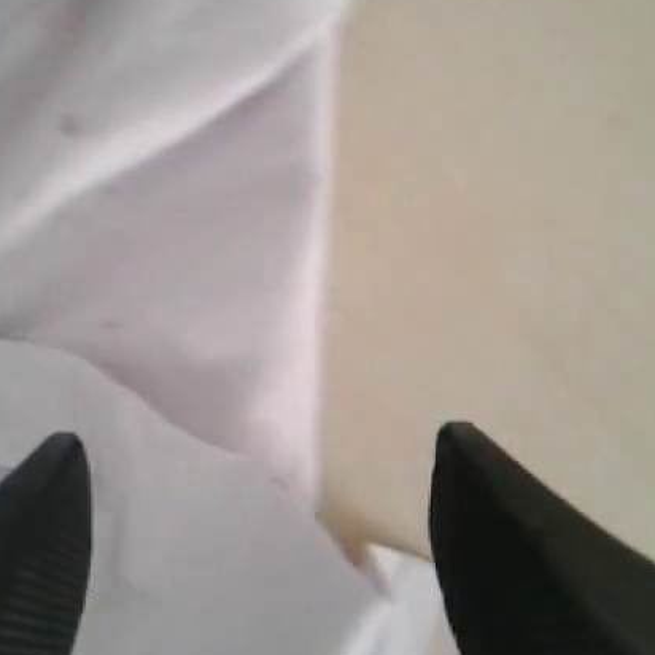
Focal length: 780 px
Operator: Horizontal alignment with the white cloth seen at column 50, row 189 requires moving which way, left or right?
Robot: With respect to the fingers, the white cloth seen at column 50, row 189 is located on the left.
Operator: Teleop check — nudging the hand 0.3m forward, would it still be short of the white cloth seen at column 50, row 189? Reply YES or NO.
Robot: NO
